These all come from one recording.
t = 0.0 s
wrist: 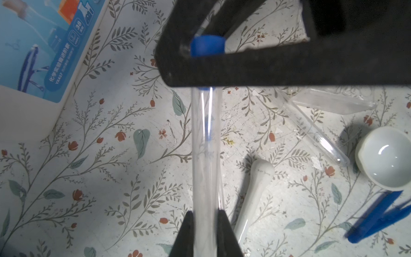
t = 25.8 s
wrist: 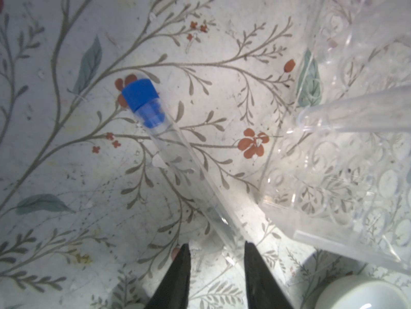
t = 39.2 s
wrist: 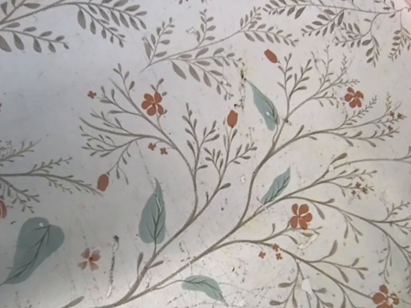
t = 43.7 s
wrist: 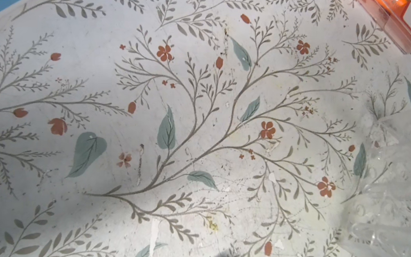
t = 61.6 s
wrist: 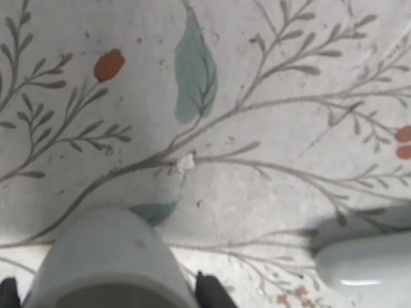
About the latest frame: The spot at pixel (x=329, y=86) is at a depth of 11.4 cm.
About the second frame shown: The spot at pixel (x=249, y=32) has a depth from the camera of 9.9 cm.
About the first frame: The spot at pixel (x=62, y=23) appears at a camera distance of 14.8 cm.
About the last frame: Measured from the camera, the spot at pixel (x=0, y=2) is 8.4 cm away.
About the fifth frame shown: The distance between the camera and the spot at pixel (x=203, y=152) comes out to 11.3 cm.
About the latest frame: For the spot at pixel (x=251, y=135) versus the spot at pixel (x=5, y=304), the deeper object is the spot at pixel (x=251, y=135).
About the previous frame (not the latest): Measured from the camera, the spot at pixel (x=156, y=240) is 18.3 cm away.
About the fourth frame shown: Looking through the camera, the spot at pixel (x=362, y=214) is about 25.1 cm away.
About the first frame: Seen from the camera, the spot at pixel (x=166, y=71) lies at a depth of 6.5 cm.
